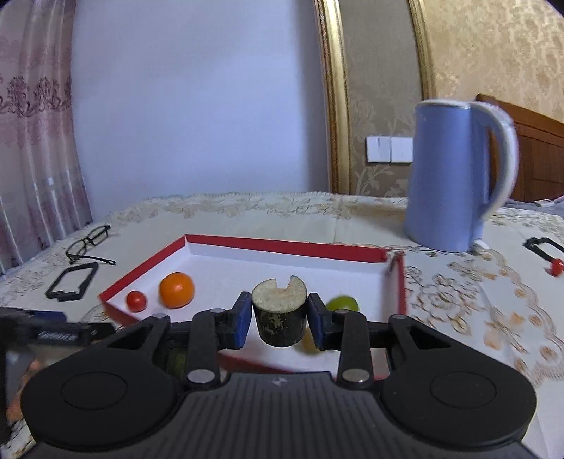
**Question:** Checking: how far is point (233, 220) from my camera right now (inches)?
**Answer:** 21.6 inches

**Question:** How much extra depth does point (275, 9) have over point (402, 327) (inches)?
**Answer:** 26.3 inches

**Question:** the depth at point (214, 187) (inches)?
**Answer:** 41.2 inches

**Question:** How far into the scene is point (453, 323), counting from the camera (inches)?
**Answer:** 8.6 inches

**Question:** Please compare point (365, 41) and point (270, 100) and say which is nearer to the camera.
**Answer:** Point (365, 41)

